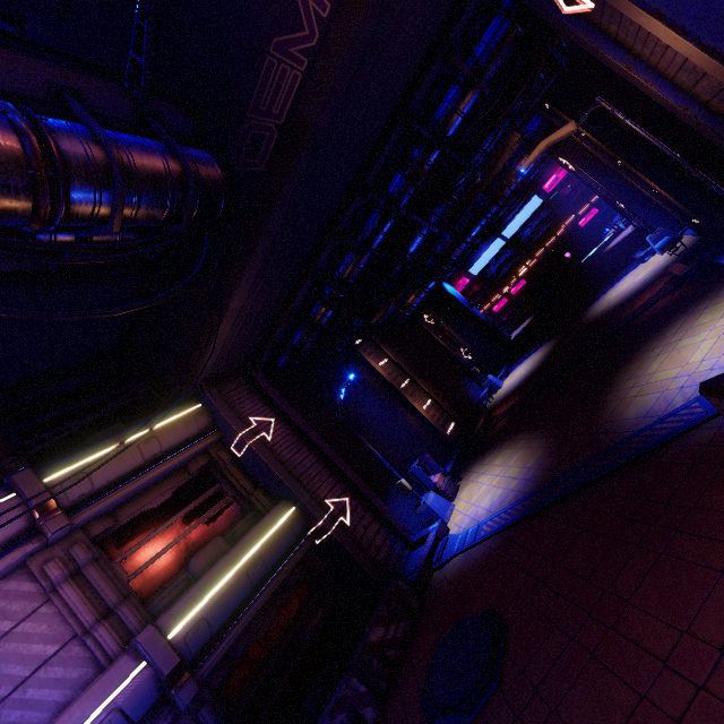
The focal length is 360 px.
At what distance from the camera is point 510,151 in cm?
1551

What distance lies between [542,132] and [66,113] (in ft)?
57.9

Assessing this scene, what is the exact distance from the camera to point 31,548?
797 cm

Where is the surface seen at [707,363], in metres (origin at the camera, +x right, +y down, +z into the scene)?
(7.67, 0.04, 8.04)

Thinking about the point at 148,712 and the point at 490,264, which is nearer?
the point at 148,712

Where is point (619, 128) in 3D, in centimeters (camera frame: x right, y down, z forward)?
(839, -761, 1180)

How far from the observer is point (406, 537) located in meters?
12.8

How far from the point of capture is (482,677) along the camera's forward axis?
605 cm

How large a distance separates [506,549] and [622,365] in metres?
7.07

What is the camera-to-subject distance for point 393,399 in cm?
1870

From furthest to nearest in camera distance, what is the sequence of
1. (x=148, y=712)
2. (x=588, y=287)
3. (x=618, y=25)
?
(x=588, y=287) → (x=148, y=712) → (x=618, y=25)

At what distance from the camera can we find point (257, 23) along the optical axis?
7281mm

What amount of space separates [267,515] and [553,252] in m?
51.7

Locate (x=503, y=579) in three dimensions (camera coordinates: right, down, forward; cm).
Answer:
(306, 469, 780)

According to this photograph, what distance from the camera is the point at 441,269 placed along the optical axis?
2053cm

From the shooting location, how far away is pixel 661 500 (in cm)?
610

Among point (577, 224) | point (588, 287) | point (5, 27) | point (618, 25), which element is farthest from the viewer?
point (577, 224)

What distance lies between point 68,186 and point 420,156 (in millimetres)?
8194

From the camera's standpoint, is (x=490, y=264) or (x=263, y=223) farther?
(x=490, y=264)

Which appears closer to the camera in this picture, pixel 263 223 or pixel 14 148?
pixel 14 148

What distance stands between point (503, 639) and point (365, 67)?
11038mm

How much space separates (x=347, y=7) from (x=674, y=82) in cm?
587

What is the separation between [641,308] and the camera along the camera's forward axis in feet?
45.8
